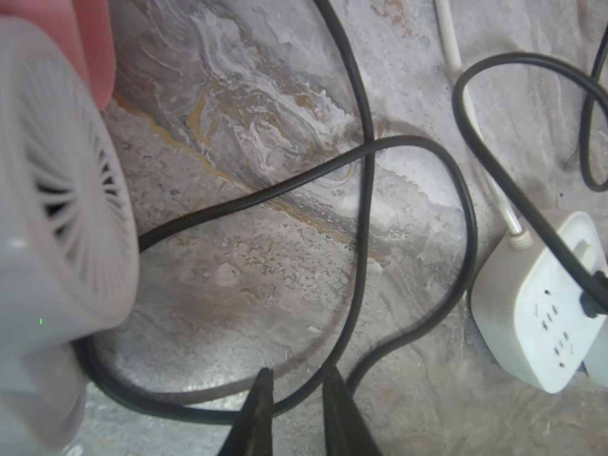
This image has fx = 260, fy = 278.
The depth at the spot at (91, 379) is 93 millimetres.
Along the camera's viewing axis, the spot at (491, 360) is 190 millimetres out.
The real-world distance between the spot at (463, 322) and the spot at (515, 203) is approximately 97 millimetres.
From the spot at (91, 379) to the spot at (446, 257) it is 188 millimetres.
In this image, the depth of the spot at (92, 69) is roughly 81 millimetres.
The range from the camera to the spot at (515, 203) is 109 millimetres.
Straight-line distance, the spot at (491, 360) to the spot at (459, 239): 95 millimetres.
